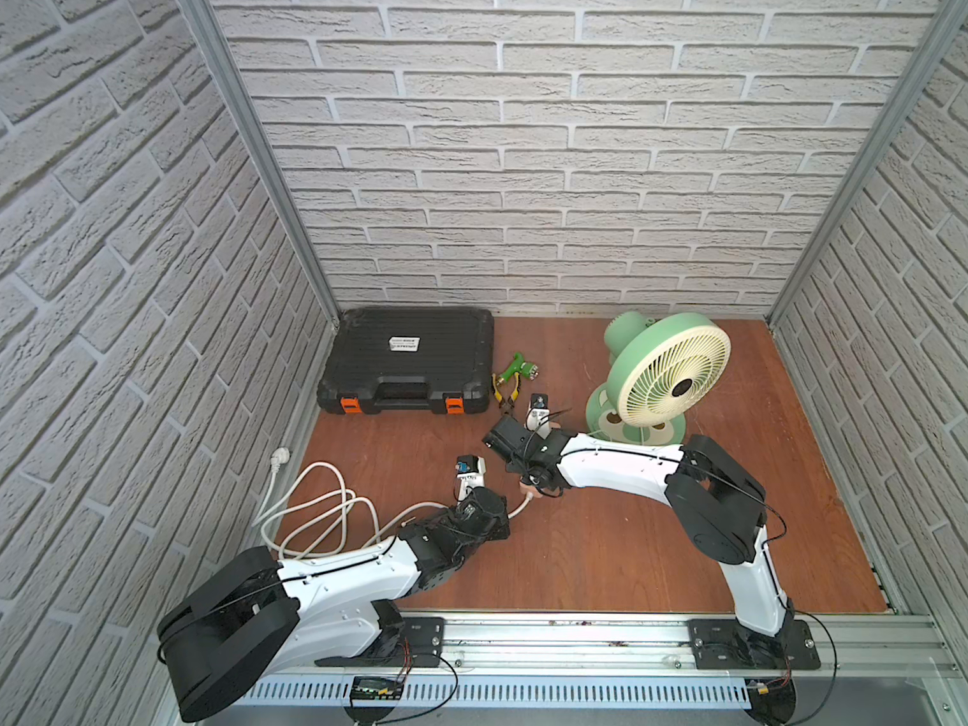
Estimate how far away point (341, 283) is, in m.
1.188
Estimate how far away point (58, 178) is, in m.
0.523
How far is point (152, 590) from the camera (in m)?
0.673
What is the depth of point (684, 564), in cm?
83.7
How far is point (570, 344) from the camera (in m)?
1.173
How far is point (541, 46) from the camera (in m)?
0.777
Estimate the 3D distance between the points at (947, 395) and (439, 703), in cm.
93.7
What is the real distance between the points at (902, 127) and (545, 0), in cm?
68.2
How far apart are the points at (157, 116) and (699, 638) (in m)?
1.152
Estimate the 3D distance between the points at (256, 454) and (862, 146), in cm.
134.7
